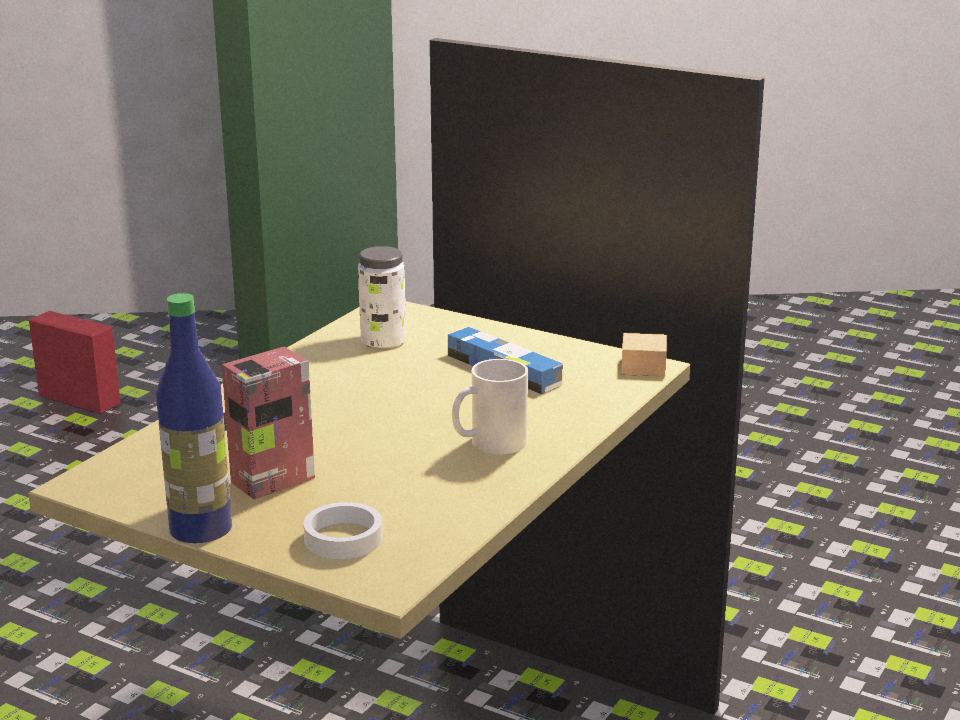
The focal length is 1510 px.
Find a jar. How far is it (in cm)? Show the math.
Pixel: (382, 297)
Edge pixels: (380, 246), (383, 348)
Size in pixels = sqrt((383 - 380)^2 + (348 - 246)^2) = 102 px
Actual size: about 15.8 cm
Distance = focal length * actual size / size in pixels = 1510 * 15.8 / 102 = 233.9 cm
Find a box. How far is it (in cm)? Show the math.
Pixel: (644, 354)
Edge pixels: (622, 353), (665, 355)
Size in pixels = sqrt((665 - 622)^2 + (355 - 353)^2) = 43 px
Actual size: about 6.3 cm
Distance = focal length * actual size / size in pixels = 1510 * 6.3 / 43 = 221.2 cm
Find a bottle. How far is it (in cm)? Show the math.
Pixel: (192, 434)
Edge pixels: (180, 293), (201, 542)
Size in pixels = sqrt((201 - 180)^2 + (542 - 293)^2) = 250 px
Actual size: about 30.7 cm
Distance = focal length * actual size / size in pixels = 1510 * 30.7 / 250 = 185.4 cm
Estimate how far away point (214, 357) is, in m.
4.238
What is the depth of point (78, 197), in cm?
439.5
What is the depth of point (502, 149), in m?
2.553
